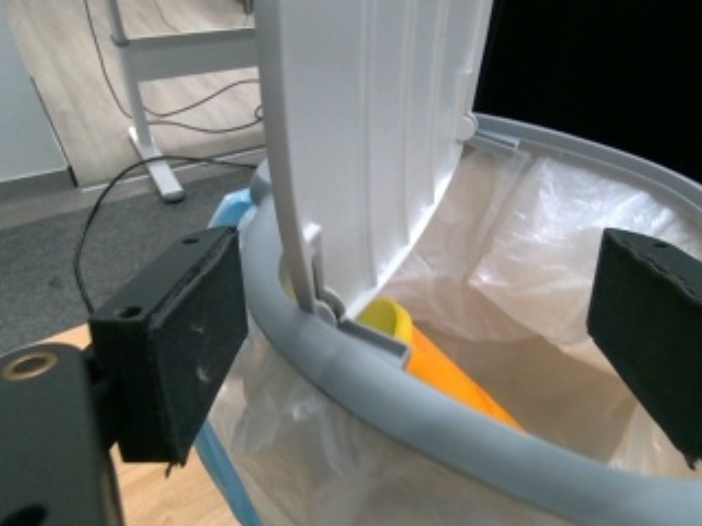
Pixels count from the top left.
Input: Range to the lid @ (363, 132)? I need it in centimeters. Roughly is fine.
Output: Approximately 14 cm.
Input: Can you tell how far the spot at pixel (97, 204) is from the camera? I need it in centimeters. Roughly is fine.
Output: I'd say 156 cm.
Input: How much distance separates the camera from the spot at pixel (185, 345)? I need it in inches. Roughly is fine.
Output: 3 in.
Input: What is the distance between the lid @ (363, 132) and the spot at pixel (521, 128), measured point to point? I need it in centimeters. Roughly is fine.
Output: approx 13 cm
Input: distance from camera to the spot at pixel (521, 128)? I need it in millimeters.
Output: Somewhere near 237 mm.
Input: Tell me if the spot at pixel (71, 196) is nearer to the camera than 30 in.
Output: no
